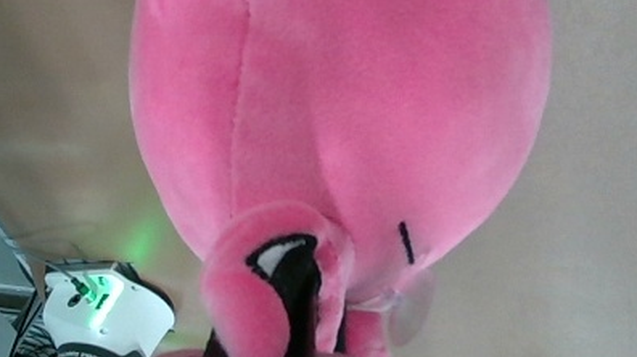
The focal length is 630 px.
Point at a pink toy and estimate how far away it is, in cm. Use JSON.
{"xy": [340, 44], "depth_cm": 17.7}
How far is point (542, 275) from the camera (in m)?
0.730
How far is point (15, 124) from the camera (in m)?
0.778
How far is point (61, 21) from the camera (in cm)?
63.5
